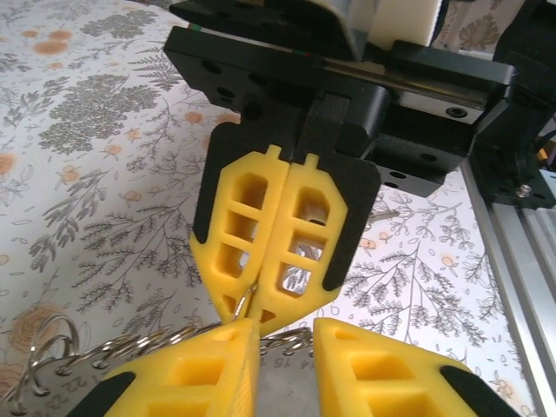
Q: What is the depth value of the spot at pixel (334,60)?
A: 10.0 cm
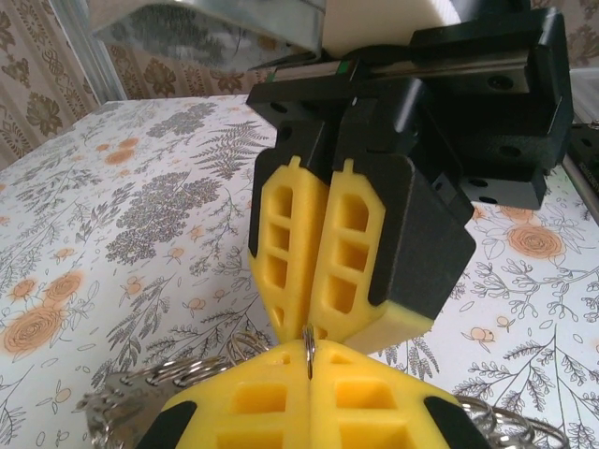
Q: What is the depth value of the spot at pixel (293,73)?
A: 12.8 cm
